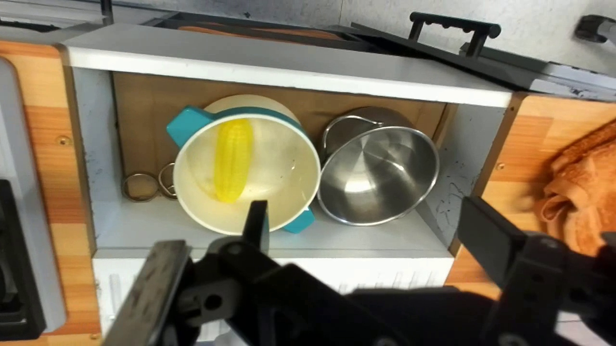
far object the cream pot at (281, 175) vs the stove at (30, 207):
cream pot
viewer distance to the sink at (288, 79) (inches):
10.0
distance the sink at (288, 79) to the stove at (30, 207) (inches):
7.7
point (366, 127) depth (inches):
12.5
closest to lens, point (593, 47) or point (523, 202):
point (523, 202)
shallower of point (28, 234) and point (100, 274):
point (28, 234)
depth order point (510, 127) vs point (301, 156) - farther:
point (301, 156)
